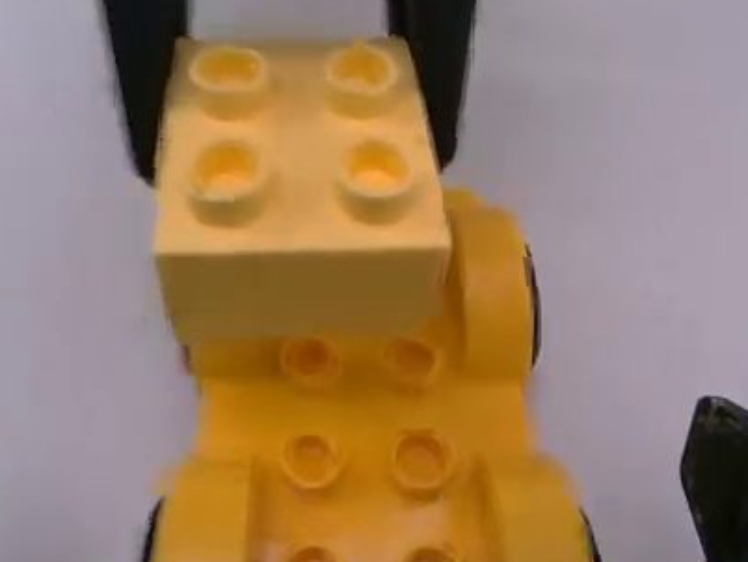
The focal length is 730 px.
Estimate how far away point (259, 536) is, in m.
0.101
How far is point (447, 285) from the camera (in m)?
0.126
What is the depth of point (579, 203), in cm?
17.4
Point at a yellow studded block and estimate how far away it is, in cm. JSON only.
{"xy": [300, 200], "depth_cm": 8.4}
